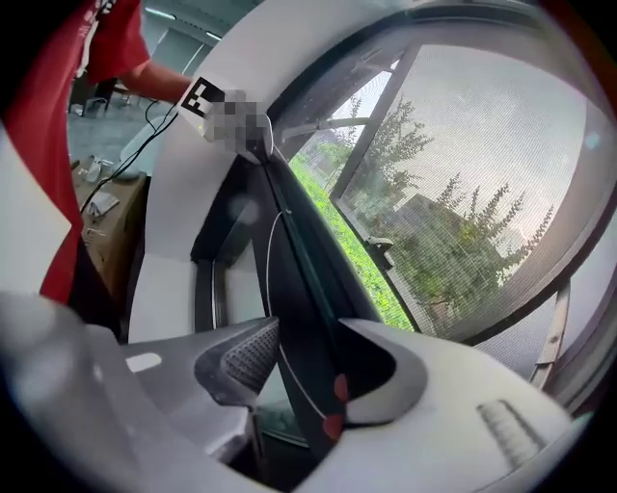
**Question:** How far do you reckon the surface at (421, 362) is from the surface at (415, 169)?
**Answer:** 0.488 meters

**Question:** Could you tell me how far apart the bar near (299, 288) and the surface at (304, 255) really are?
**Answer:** 0.029 meters

